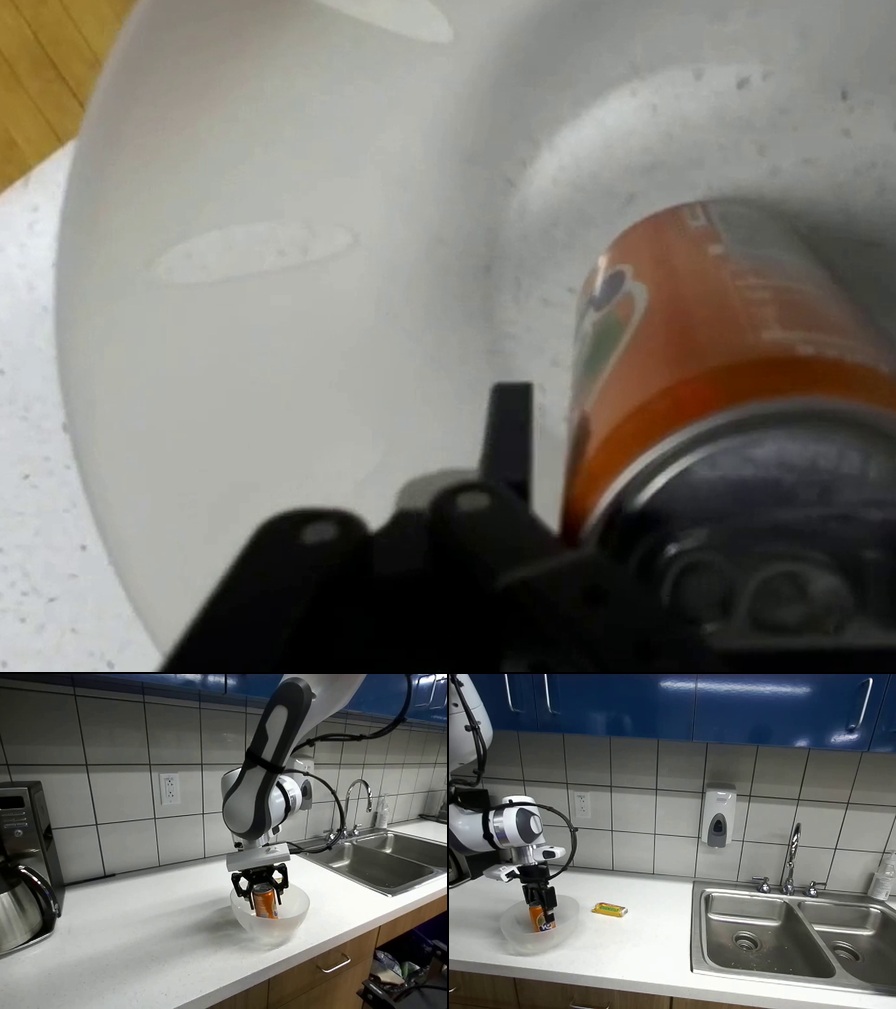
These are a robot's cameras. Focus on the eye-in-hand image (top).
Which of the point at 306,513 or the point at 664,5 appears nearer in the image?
the point at 306,513

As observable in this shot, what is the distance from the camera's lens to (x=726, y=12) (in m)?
0.19

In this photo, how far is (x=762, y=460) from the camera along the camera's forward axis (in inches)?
4.36

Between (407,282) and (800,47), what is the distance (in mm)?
98

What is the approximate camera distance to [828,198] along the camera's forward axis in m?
0.20

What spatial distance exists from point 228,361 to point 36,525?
0.14 meters

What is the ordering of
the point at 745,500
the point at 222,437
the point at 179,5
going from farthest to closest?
the point at 222,437 > the point at 179,5 > the point at 745,500

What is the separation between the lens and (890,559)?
11.2 cm

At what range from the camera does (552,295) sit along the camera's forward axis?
222 millimetres

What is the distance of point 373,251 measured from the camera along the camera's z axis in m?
0.21

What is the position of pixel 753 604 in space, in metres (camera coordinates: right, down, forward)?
(0.038, 0.033, 0.114)

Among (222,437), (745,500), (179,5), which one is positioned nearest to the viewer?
(745,500)

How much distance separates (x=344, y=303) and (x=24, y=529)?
0.15 metres

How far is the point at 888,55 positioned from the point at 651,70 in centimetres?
4.8

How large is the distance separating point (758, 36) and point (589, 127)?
0.04 meters

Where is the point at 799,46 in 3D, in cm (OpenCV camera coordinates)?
(7.2, -6.0, 19.1)

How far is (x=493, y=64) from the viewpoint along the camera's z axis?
20.2 centimetres

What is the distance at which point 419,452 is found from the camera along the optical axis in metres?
0.22

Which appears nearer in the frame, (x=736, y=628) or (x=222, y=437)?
(x=736, y=628)

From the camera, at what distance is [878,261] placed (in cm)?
19.8

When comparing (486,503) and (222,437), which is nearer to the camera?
(486,503)

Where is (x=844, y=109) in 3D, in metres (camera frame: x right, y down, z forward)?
(0.082, -0.047, 0.191)

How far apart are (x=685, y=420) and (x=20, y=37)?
1.43 metres
